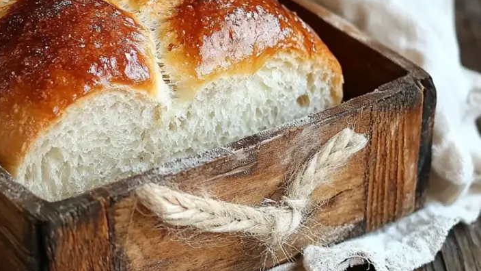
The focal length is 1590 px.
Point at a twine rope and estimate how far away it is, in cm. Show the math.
Location: (262, 215)
Edge pixels: (167, 224), (366, 143)
Span in the image = sqrt((366 - 167)^2 + (224 - 143)^2) = 215 px
Physical span ≈ 9.5 cm
Depth = focal length * physical span / span in the image = 1590 * 9.5 / 215 = 70.3 cm
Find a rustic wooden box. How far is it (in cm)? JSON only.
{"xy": [99, 225], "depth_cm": 66.5}
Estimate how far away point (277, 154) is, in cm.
70.3
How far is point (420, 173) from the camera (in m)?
0.765
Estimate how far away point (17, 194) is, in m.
0.665
